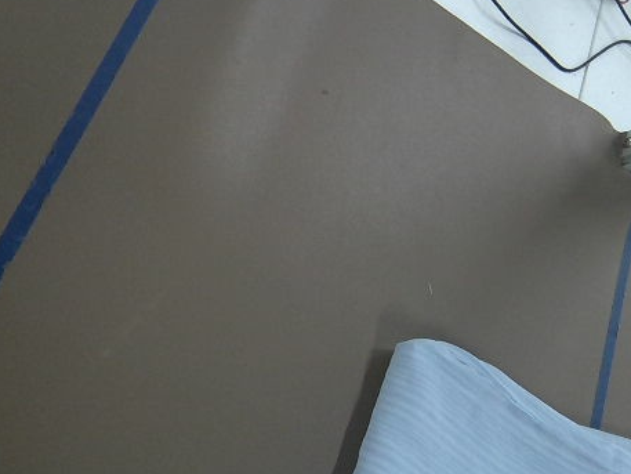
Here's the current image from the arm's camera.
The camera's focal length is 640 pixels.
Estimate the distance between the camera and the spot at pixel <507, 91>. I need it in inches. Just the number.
19.2

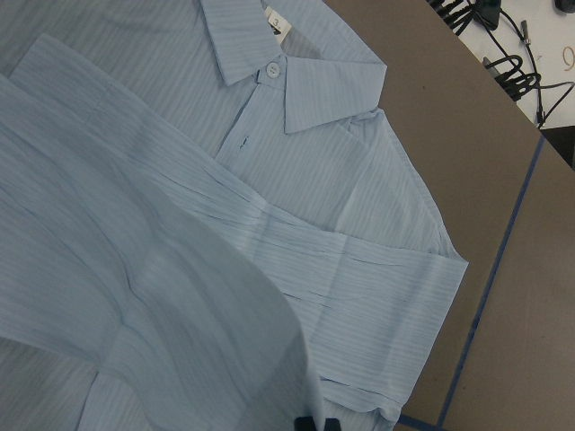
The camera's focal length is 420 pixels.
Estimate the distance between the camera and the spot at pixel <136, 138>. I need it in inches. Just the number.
11.6

